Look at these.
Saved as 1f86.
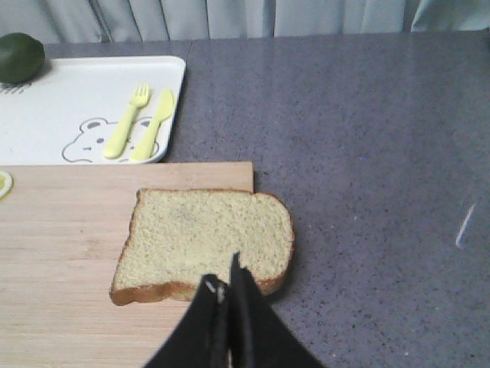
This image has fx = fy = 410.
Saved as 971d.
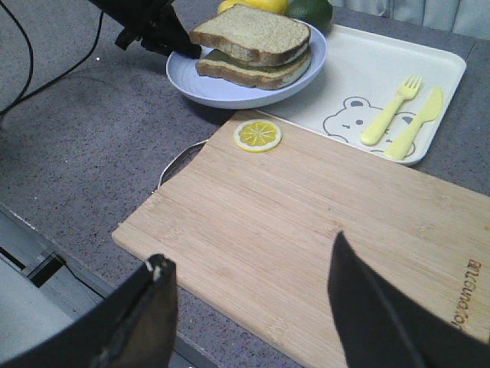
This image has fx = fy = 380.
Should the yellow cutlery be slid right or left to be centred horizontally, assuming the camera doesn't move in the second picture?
left

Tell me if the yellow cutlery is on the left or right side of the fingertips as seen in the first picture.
left

